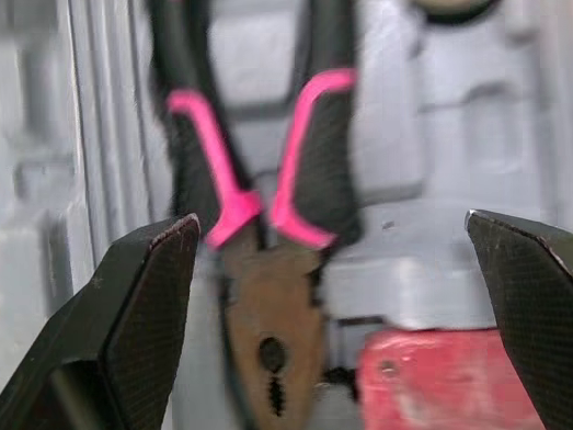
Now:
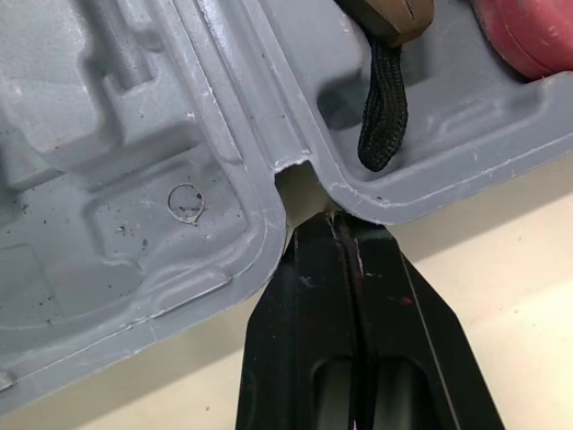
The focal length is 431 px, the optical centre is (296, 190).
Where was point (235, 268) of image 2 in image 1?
out of view
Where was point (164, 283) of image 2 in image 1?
out of view
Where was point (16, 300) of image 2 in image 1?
out of view
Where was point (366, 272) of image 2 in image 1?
on the gripper
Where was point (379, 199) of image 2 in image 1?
out of view
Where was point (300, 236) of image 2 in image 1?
out of view
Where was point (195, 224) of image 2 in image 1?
out of view
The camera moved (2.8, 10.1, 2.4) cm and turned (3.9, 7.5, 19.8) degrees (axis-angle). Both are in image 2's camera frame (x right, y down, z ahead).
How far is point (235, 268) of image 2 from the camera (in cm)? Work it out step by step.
In image 1: out of view, so can't triangulate
Depth by eye ≈ 8.2 cm
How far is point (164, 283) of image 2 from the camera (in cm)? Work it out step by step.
In image 1: out of view, so can't triangulate
Depth by eye ≈ 8.6 cm
